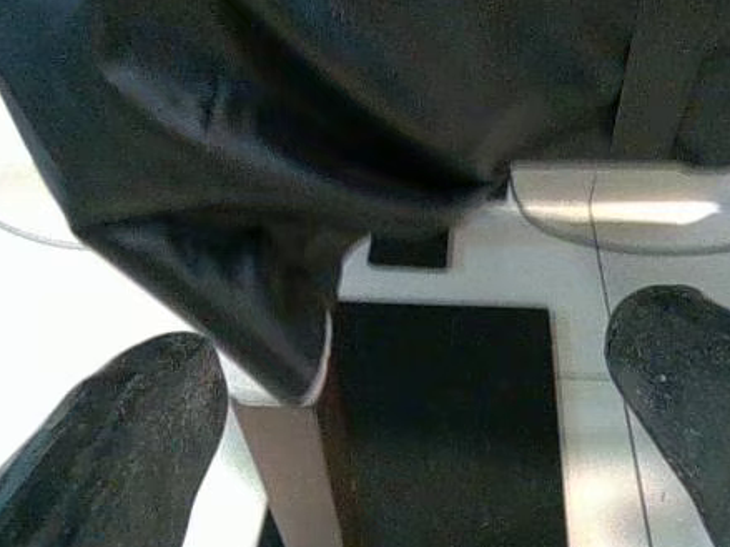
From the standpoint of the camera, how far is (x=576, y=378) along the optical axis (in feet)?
2.771

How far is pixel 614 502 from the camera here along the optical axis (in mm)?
761

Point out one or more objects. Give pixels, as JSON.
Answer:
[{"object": "dark base plate", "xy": [441, 482]}]

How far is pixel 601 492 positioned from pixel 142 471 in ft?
2.582

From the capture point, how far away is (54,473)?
6.6 centimetres

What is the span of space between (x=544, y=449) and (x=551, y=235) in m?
0.345

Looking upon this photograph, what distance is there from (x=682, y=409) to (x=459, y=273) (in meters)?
0.886

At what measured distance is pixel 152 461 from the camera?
0.257 feet

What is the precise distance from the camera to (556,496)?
30.28 inches

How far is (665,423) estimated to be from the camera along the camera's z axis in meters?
0.092

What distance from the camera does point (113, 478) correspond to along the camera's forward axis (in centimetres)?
6.9

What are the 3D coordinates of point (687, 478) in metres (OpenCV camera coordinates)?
(0.042, 0.027, 0.088)

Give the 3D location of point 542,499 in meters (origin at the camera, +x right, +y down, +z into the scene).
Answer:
(0.203, 0.257, 0.768)

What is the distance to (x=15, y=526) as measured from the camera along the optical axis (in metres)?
0.060

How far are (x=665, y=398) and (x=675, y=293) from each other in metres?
0.015
